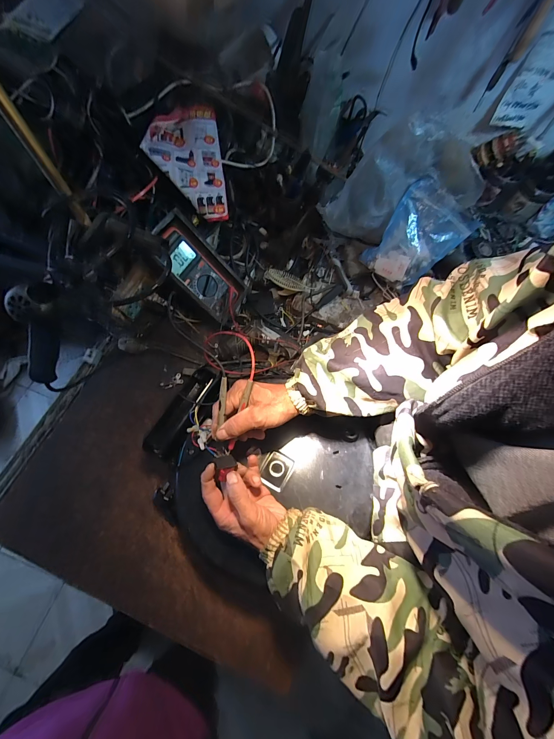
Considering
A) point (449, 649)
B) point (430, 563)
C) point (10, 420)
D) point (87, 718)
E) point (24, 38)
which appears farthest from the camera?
point (10, 420)

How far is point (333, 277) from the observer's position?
713mm

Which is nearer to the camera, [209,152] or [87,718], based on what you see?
[87,718]

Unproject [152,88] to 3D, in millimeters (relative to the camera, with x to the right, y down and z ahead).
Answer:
(-274, -616, 652)

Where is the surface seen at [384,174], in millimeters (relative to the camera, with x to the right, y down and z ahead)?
(195, -356, 541)

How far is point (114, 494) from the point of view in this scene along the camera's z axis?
1.773ft

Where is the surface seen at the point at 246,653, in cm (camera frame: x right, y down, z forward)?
(-4.8, 45.1, 47.2)

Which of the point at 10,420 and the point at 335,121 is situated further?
the point at 10,420

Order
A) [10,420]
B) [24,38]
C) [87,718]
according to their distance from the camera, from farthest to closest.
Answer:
1. [10,420]
2. [24,38]
3. [87,718]

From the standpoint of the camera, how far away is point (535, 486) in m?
0.20

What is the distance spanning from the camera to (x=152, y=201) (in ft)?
1.99

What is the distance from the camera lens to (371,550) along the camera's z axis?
366 millimetres

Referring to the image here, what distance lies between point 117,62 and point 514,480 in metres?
0.95

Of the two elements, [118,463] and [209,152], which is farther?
[209,152]

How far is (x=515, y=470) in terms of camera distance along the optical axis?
0.705 ft

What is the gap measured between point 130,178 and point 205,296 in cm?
28.7

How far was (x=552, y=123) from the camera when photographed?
0.63m

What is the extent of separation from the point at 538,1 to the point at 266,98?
48.6cm

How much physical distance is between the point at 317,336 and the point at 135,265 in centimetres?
38.6

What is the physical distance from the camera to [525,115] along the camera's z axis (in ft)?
2.16

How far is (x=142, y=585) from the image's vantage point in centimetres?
49.6

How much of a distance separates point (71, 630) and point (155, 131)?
1473mm

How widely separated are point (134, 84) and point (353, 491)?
0.93 meters
